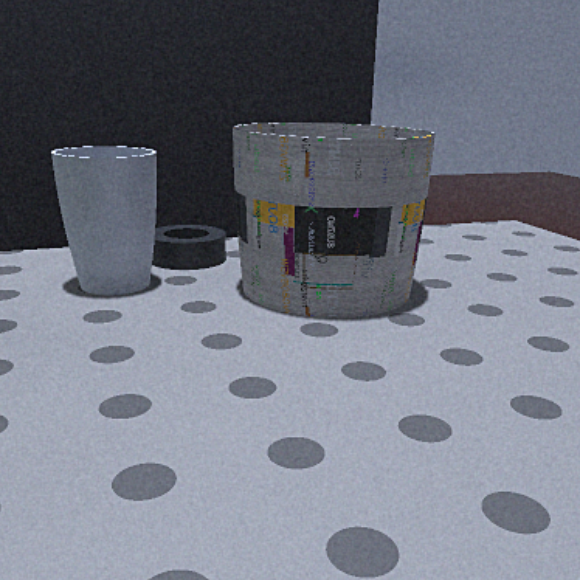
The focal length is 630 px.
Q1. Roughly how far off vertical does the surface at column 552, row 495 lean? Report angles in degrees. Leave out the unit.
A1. 90

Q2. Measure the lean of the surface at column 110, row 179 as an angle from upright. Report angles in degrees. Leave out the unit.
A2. 2

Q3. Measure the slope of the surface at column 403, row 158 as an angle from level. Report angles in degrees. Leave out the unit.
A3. 89

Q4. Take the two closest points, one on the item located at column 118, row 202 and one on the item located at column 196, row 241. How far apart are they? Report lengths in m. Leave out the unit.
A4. 0.02

